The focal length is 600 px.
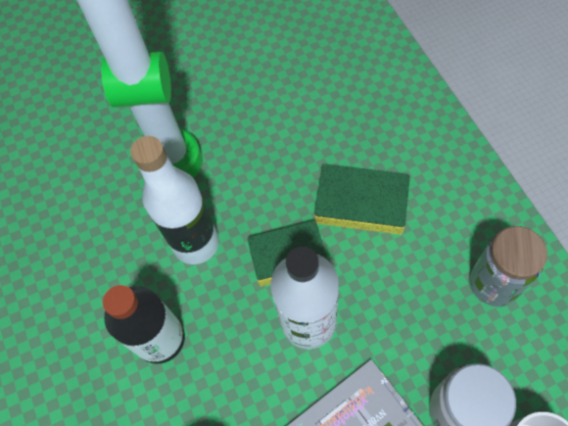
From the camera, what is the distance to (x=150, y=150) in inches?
22.66

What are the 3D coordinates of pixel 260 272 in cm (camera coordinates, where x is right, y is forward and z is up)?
(-2.9, 73.1, -7.2)

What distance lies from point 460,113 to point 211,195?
368mm

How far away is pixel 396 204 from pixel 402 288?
0.11 metres

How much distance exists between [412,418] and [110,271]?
40.8 centimetres

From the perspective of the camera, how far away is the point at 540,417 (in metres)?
0.60

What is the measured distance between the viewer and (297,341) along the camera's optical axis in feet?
2.27

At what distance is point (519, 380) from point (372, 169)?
31.0 cm

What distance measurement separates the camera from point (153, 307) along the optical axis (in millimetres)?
624

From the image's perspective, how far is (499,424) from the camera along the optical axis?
576 millimetres

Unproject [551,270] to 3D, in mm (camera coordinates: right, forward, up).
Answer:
(334, 736, -72)

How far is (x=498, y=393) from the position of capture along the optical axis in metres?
0.59

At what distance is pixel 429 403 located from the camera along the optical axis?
2.234ft

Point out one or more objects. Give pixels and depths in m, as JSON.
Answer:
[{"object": "jar", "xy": [508, 265], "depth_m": 0.625}, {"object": "bottle", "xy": [143, 323], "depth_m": 0.614}, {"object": "sponge", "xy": [280, 245], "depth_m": 0.744}]

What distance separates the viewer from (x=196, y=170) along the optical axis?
2.679 ft
